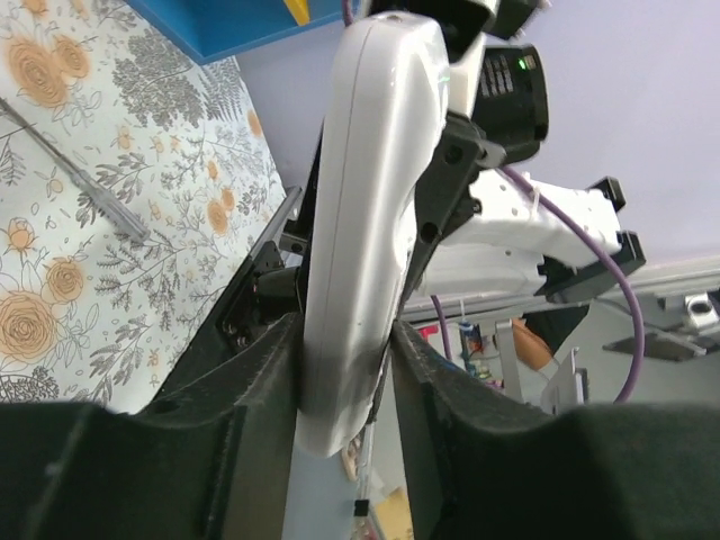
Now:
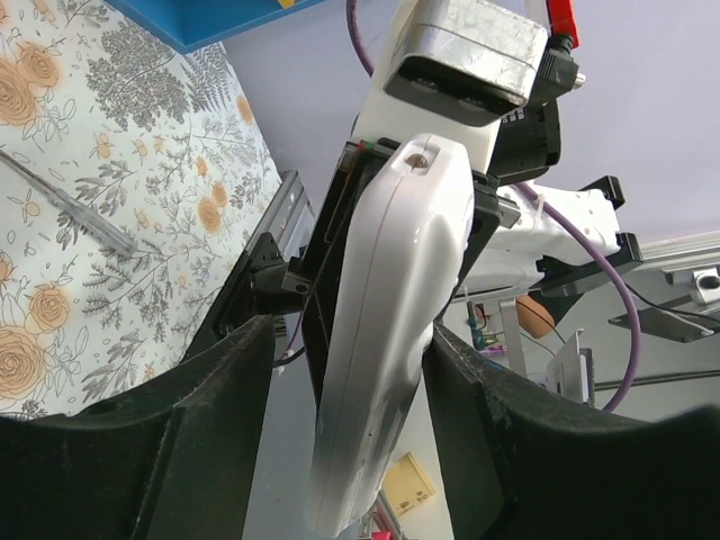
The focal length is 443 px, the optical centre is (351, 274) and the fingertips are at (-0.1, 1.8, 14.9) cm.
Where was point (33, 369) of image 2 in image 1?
[45, 337]
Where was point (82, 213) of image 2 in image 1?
[102, 195]
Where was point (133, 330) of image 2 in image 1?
[141, 314]
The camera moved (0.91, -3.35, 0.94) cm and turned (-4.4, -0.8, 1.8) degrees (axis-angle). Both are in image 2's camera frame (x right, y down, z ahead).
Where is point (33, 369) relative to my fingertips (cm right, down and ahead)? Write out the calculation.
In image 1: (45, 337)
Lens distortion: small
With the camera's turn undone = (45, 337) rotated by (4.4, 0.8, -1.8) degrees = (58, 311)
Disparity in y = 311 - 369 = -58 px
Pixels from centre = 311 - 274 = 37 px
Depth = (focal length * move down - pixels from centre * move ahead) / disparity = (443 * (-3.35) - 37 * 0.94) / (-58) = (-1484.05 - 34.78) / (-58) = -1518.83 / (-58) = 26.2 cm
Right of the camera ≈ -19.1 cm
Down from the camera ≈ 5.7 cm
Offset = (right, down, depth) - fingertips = (-19.1, 5.7, 26.2) - (-0.1, 1.8, 14.9) = (-19.0, 3.9, 11.3) cm
Between the fingers? no
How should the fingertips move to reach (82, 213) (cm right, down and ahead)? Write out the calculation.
In image 1: (102, 195)
Lens distortion: small
With the camera's turn undone = (102, 195) rotated by (4.4, 0.8, -1.8) degrees = (103, 168)
Disparity in y = 168 - 213 = -45 px
Pixels from centre = 168 - 274 = -106 px
Depth = (focal length * move down - pixels from centre * move ahead) / disparity = (443 * (-3.35) - (-106) * 0.94) / (-45) = (-1484.05 - (-99.64)) / (-45) = -1384.41 / (-45) = 30.8 cm
Right of the camera ≈ -19.0 cm
Down from the camera ≈ -4.3 cm
Offset = (right, down, depth) - fingertips = (-19.0, -4.3, 30.8) - (-0.1, 1.8, 14.9) = (-18.9, -6.1, 15.9) cm
Between the fingers? no
